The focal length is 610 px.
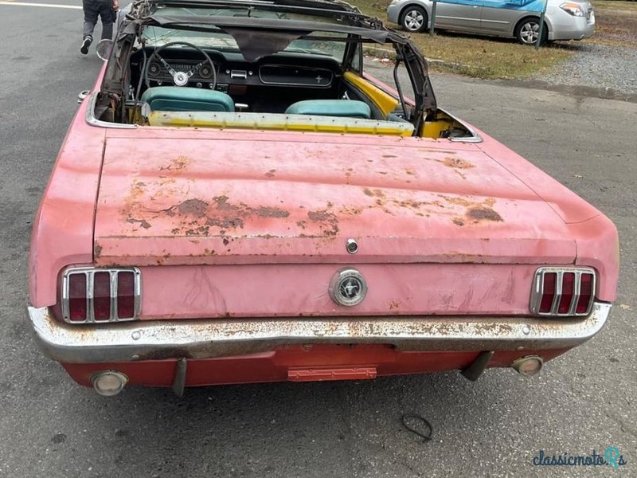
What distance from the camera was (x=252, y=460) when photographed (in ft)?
7.70

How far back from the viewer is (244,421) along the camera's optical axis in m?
2.55

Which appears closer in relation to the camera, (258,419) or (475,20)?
(258,419)

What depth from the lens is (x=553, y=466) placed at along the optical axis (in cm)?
243

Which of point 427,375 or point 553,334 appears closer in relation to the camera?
point 553,334

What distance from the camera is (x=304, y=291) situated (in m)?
1.95

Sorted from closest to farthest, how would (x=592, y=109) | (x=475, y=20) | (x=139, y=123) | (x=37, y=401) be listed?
(x=37, y=401), (x=139, y=123), (x=592, y=109), (x=475, y=20)

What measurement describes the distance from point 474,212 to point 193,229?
0.98 meters

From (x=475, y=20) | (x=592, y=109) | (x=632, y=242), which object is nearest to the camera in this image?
(x=632, y=242)

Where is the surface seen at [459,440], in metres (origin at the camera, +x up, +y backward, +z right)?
(-0.84, -2.54, 0.59)

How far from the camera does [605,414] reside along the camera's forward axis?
273 centimetres

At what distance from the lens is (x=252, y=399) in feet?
8.82

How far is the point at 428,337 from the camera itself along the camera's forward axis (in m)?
2.03

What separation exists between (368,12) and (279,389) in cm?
1525

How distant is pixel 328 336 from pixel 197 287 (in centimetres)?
44

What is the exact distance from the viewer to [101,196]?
6.53 feet

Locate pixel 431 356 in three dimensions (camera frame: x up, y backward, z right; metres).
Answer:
(-0.42, -2.16, 0.40)

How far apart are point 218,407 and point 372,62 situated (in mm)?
9721

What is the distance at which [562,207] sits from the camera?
2293 millimetres

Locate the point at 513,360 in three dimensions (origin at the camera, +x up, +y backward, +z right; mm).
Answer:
(-452, -2260, 725)

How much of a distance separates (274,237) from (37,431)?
1339 millimetres

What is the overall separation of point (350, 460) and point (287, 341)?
2.43 ft

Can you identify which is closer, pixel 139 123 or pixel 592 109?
pixel 139 123
